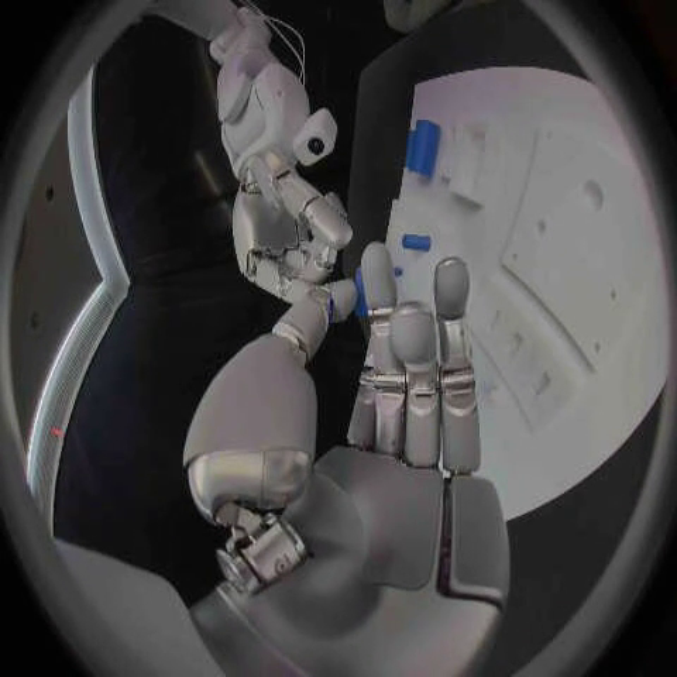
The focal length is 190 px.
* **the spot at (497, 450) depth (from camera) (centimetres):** 14.5
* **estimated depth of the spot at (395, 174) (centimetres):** 30.1
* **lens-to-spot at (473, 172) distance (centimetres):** 12.9
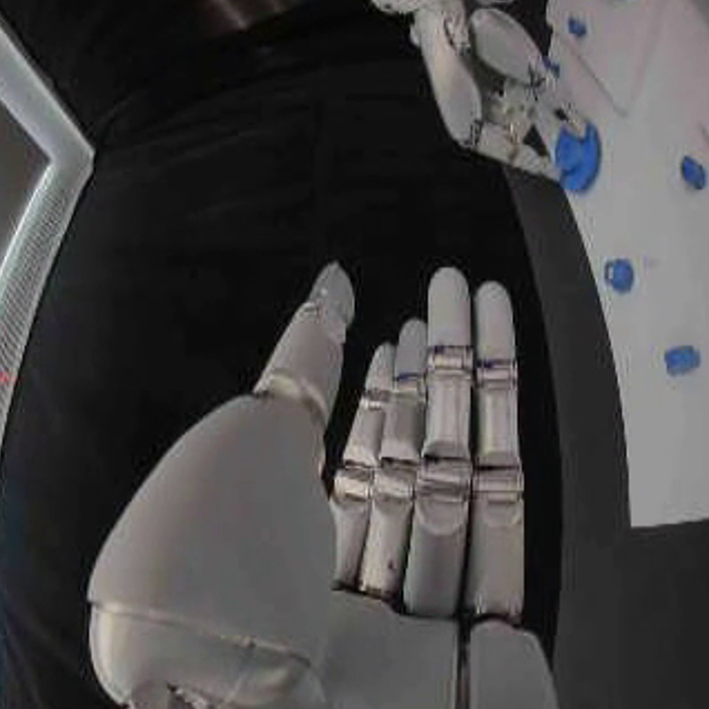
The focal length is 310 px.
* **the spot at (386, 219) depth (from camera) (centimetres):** 66.1
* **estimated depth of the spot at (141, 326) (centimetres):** 68.3
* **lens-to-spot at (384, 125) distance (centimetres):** 77.9
